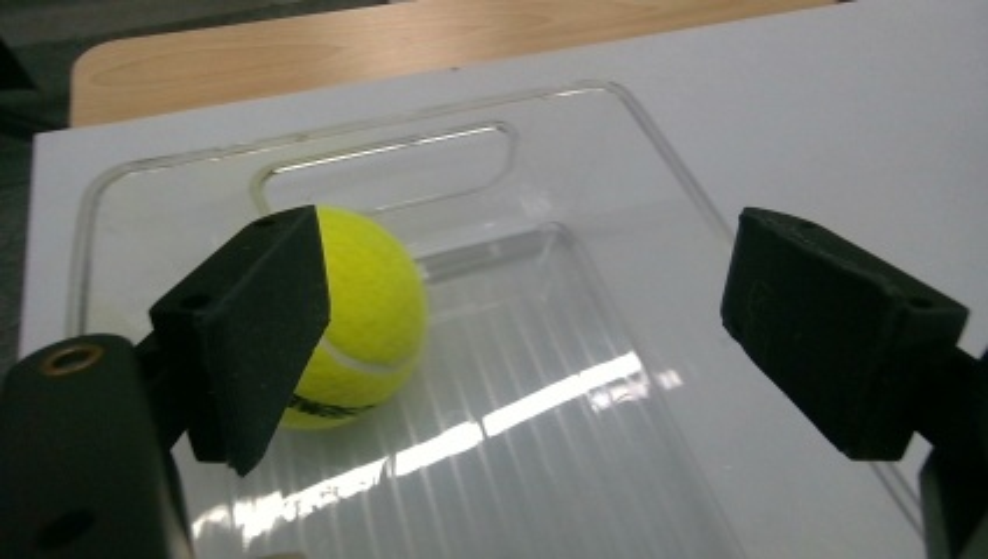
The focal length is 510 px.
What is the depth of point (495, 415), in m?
0.179
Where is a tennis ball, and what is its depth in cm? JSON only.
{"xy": [362, 366], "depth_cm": 13.4}
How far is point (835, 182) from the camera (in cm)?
25.6
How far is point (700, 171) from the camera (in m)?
0.251
